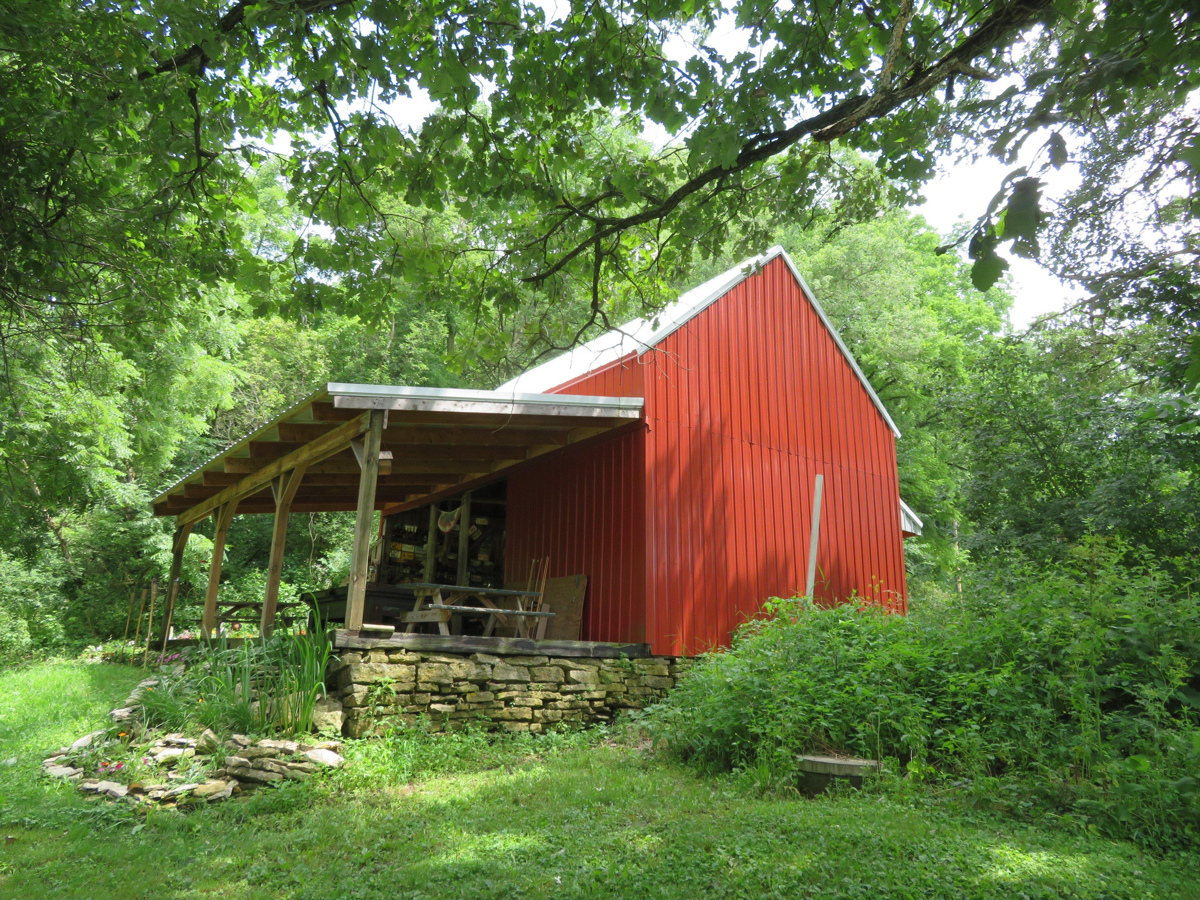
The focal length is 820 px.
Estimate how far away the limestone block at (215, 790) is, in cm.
579.3
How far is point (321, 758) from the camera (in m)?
6.32
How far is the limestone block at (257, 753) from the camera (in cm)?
615.6
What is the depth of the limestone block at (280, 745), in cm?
628.5
